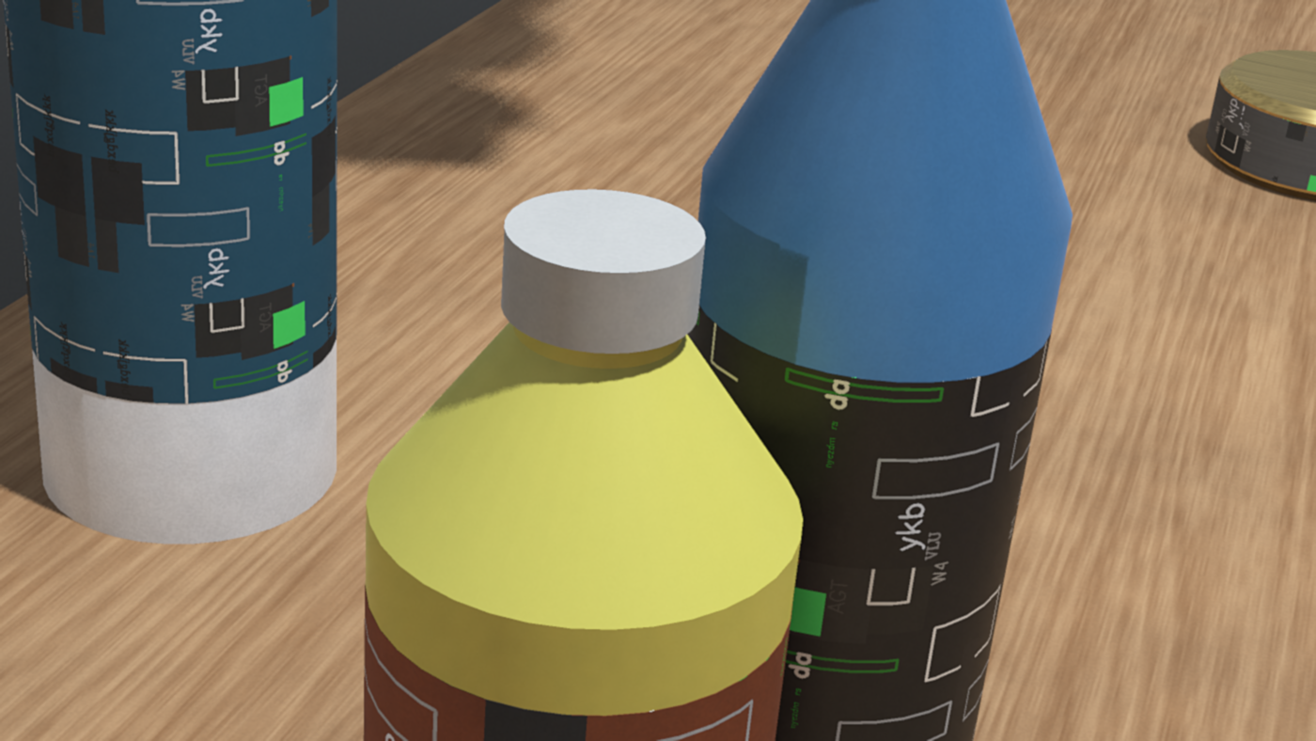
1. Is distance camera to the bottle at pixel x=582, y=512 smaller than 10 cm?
No
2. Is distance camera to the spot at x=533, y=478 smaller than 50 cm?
Yes
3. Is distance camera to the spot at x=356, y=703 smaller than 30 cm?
No
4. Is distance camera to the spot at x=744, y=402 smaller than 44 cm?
Yes
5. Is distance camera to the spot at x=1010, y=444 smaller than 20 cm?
No
